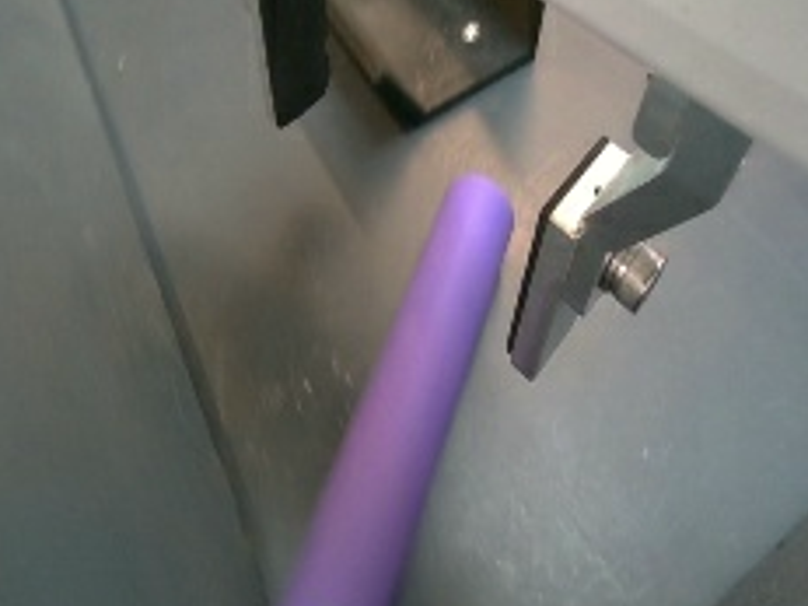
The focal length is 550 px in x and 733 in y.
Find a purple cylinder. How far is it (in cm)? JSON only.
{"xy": [341, 597], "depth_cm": 16.2}
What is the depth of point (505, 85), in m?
0.303
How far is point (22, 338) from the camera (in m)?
0.180
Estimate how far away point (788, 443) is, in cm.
21.1
